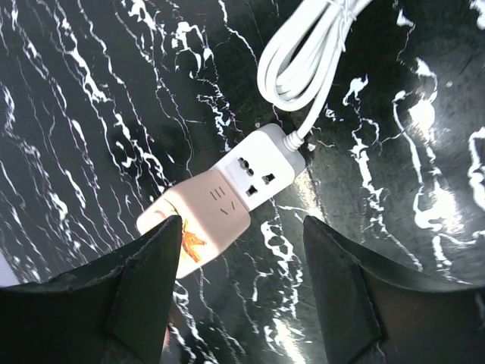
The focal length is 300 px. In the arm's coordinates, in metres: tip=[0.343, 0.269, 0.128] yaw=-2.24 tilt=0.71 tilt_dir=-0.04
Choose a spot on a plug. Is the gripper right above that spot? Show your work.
Plug: pixel (260, 167)
Going straight down, the gripper lands at: (293, 179)
Gap right in the image: about -0.026 m
Gap up in the image: about 0.007 m
Image right, in the arm's axes = (cos(yaw), sin(yaw)) = (cos(-2.24), sin(-2.24)) = (-0.620, -0.784)
Image up, in the arm's axes = (-sin(yaw), cos(yaw)) = (0.784, -0.620)
Move = gap right * image right + gap up * image up = -0.026 * (-0.620, -0.784) + 0.007 * (0.784, -0.620) = (0.022, 0.016) m
Target = tip + move = (0.343, 0.269) + (0.022, 0.016) = (0.365, 0.285) m
Distance to move = sqrt(0.022^2 + 0.016^2) = 0.027 m
Lined up (within 0.02 m)? 0.027 >= 0.02, so no
